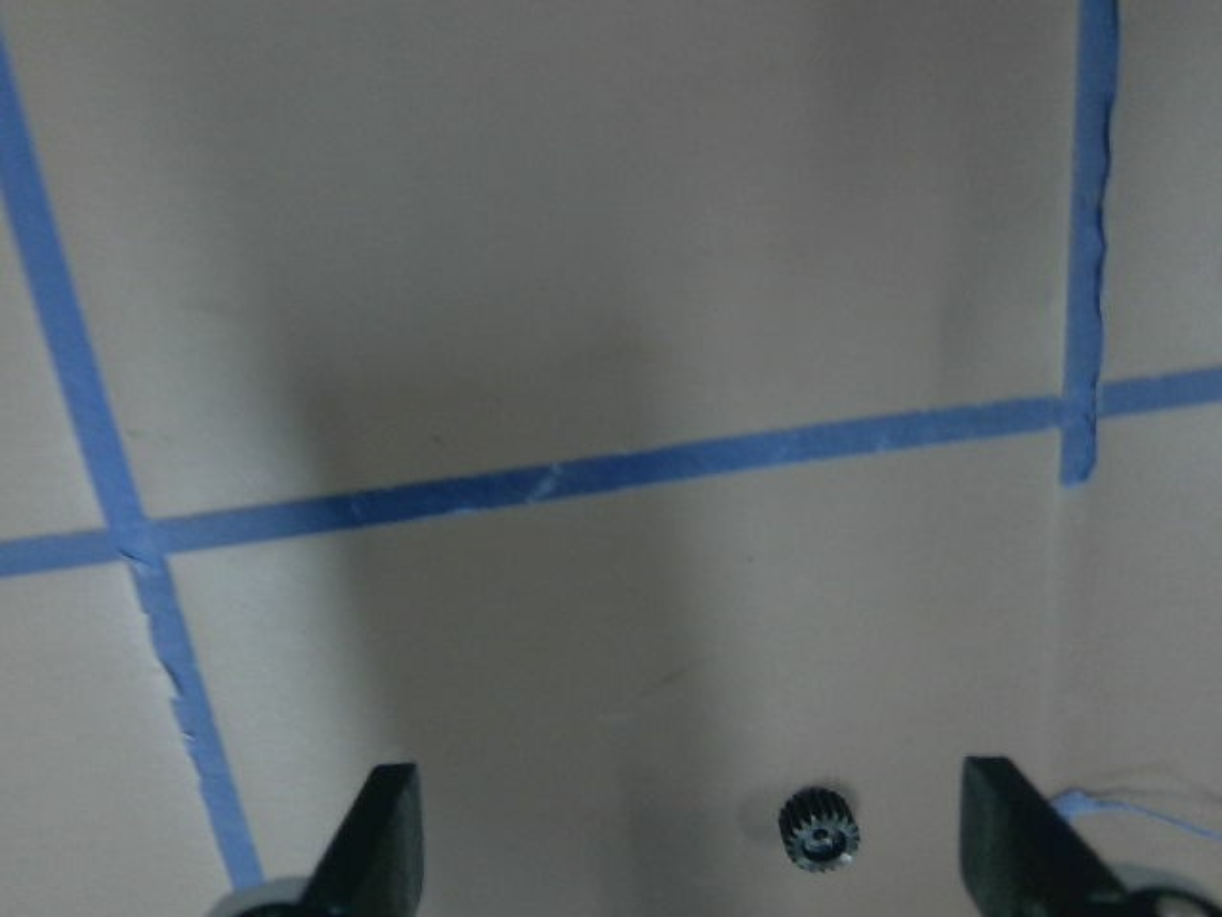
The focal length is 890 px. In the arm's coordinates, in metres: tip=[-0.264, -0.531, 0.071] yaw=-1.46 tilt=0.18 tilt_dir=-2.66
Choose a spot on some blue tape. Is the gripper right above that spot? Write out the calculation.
Blue tape: pixel (41, 249)
Where the gripper would land: (644, 593)
Gap right in the image ≈ -0.139 m
Gap up in the image ≈ 0.093 m
Image right, in the arm's axes = (cos(yaw), sin(yaw)) = (cos(-1.46), sin(-1.46)) = (0.111, -0.994)
Image up, in the arm's axes = (-sin(yaw), cos(yaw)) = (0.994, 0.111)
Move = gap right × image right + gap up × image up = -0.139 × (0.111, -0.994) + 0.093 × (0.994, 0.111) = (0.077, 0.148) m
Target = tip + move = (-0.264, -0.531) + (0.077, 0.148) = (-0.187, -0.383) m
Length of the move = √(0.077² + 0.148²) = 0.167 m
Lined up (within 0.02 m)? 0.167 ≥ 0.02, so no
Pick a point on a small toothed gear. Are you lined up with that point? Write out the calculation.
Small toothed gear: pixel (821, 835)
Where the gripper would land: (644, 593)
Gap right in the image ≈ 0.051 m
Gap up in the image ≈ -0.080 m
Image right, in the arm's axes = (cos(yaw), sin(yaw)) = (cos(-1.46), sin(-1.46)) = (0.111, -0.994)
Image up, in the arm's axes = (-sin(yaw), cos(yaw)) = (0.994, 0.111)
Move = gap right × image right + gap up × image up = 0.051 × (0.111, -0.994) + (-0.080) × (0.994, 0.111) = (-0.074, -0.060) m
Target = tip + move = (-0.264, -0.531) + (-0.074, -0.060) = (-0.338, -0.591) m
Length of the move = √((-0.074)² + (-0.060)²) = 0.095 m
Lined up (within 0.02 m)? 0.095 ≥ 0.02, so no
